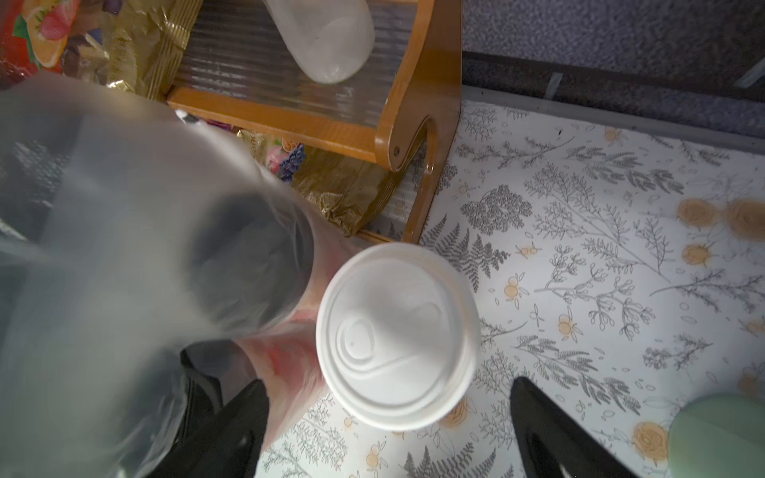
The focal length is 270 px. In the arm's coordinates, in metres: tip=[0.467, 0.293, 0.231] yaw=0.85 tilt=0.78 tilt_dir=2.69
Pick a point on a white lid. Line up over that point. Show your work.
White lid: pixel (397, 335)
Spot straight below the gripper: (405, 376)
Error right in the picture ≈ -0.004 m
Error up in the picture ≈ 0.017 m
Picture right, in the arm's axes = (cos(yaw), sin(yaw)) = (cos(0.85), sin(0.85)) = (0.660, 0.751)
Picture up, in the arm's axes = (-sin(yaw), cos(yaw)) = (-0.751, 0.660)
Move = error right × picture right + error up × picture up = -0.004 × (0.660, 0.751) + 0.017 × (-0.751, 0.660) = (-0.015, 0.008) m
New position = tip + move = (0.467, 0.293) + (-0.015, 0.008) = (0.452, 0.301) m
Distance to move = √((-0.015)² + 0.008²) = 0.017 m
Lined up to begin with (within 0.02 m)? 0.017 < 0.02, so yes
